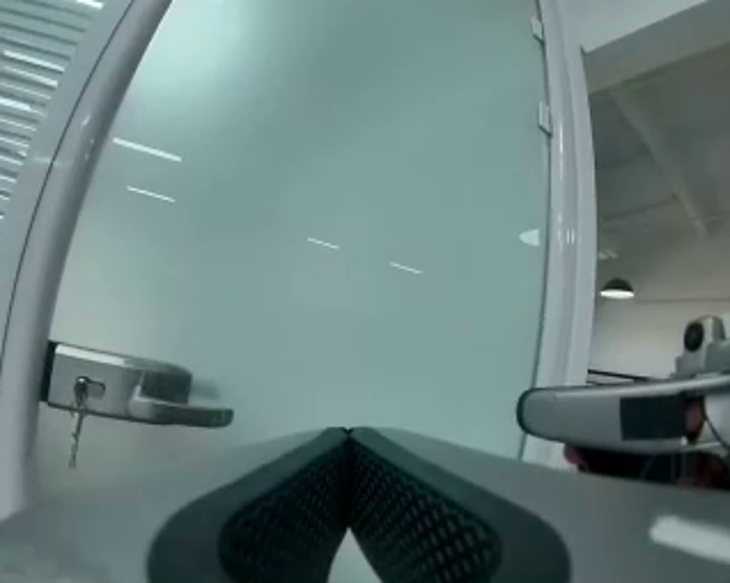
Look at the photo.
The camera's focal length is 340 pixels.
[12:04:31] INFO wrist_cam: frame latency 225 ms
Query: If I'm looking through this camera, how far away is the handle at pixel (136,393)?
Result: 339 mm
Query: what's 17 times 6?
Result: It's 102
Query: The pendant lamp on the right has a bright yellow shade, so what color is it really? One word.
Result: Black
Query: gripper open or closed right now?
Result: It's closed, with the fingertips touching.
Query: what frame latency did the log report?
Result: 225 ms
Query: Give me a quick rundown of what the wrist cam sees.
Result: The view is mostly a pale green frosted panel in a light metal frame, with thin bright reflections on it. The dark textured gripper fingers are at the bottom, and a metal lever with keys hanging from its lock is at the lower left. On the right, past the frame, there's a room with a pendant lamp and part of some grey equipment.
